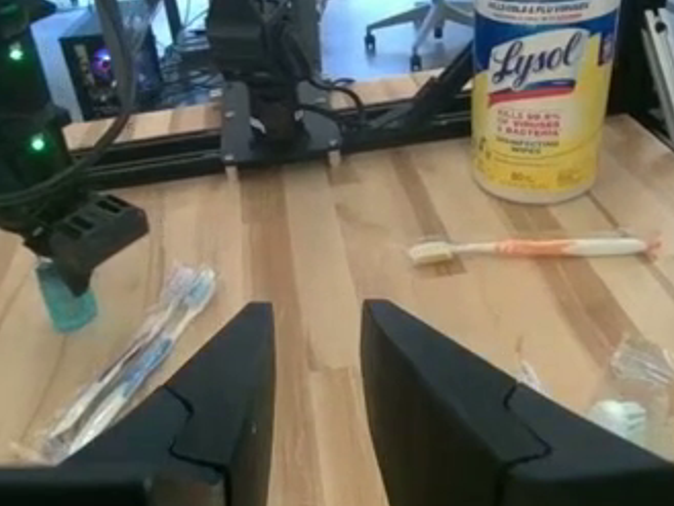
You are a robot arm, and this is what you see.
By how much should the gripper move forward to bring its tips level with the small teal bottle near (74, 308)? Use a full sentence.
In the gripper's forward direction, the gap from the tips to the small teal bottle near (74, 308) measures 35.6cm.
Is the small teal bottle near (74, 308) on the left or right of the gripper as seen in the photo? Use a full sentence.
Relative to the gripper, the small teal bottle near (74, 308) is on the left.
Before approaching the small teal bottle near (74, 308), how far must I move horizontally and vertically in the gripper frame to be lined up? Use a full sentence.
The alignment correction needed for the small teal bottle near (74, 308) in the gripper's frame is 15.6cm to the left and 19.6cm down.
